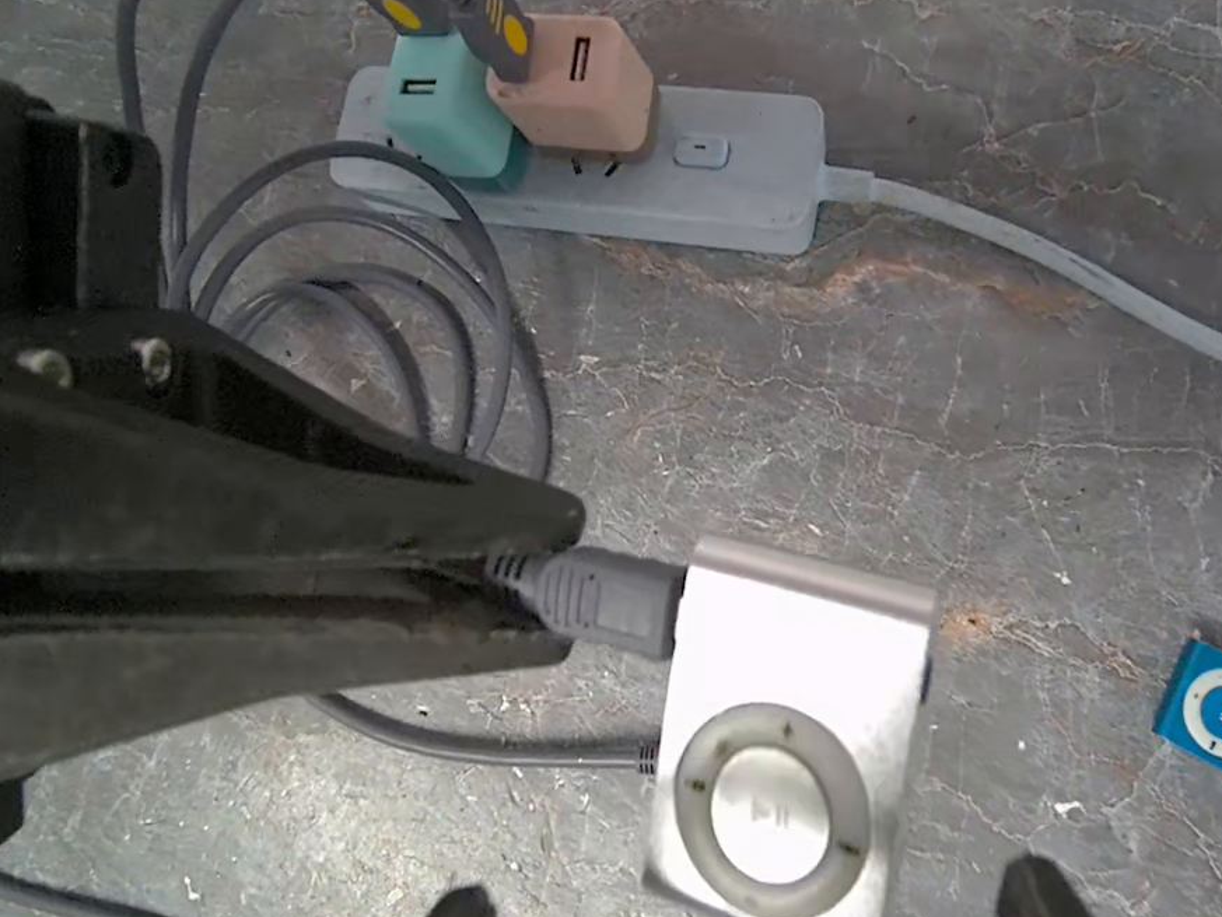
### Hey, how wide's the teal charger?
Approximately 3.2 centimetres

### The teal charger seen at (x=447, y=123) and the plug seen at (x=587, y=94): distance?
Approximately 4.4 centimetres

### Report the depth value at the white power strip seen at (x=727, y=177).
Approximately 30.6 centimetres

### What's the depth of the plug seen at (x=587, y=94) in this frame?
Approximately 27.0 centimetres

### Can you tell how far the teal charger is from the camera?
Approximately 27.9 centimetres

